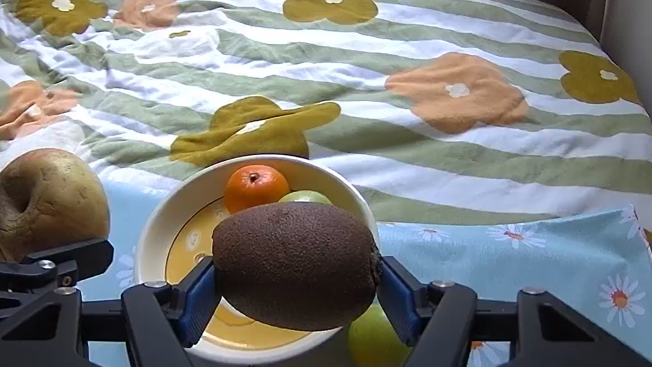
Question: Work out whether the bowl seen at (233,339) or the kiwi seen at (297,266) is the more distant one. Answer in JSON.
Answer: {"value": "bowl"}

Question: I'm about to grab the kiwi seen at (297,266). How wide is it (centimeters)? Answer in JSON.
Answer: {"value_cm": 5}

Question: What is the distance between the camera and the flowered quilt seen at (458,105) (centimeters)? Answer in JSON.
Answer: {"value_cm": 74}

